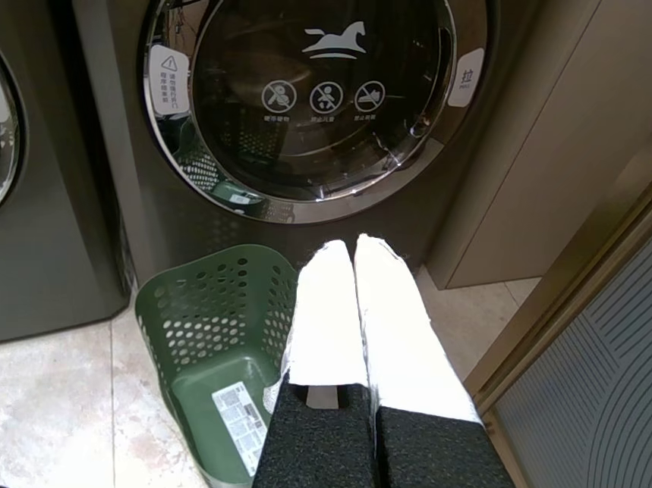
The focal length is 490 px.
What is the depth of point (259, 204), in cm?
86.1
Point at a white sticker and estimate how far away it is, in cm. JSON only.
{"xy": [169, 61], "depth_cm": 64.5}
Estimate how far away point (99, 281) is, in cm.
98.1
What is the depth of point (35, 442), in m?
0.906
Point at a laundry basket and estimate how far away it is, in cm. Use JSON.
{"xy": [213, 308], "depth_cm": 93.4}
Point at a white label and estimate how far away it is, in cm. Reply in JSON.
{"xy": [470, 63], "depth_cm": 75.0}
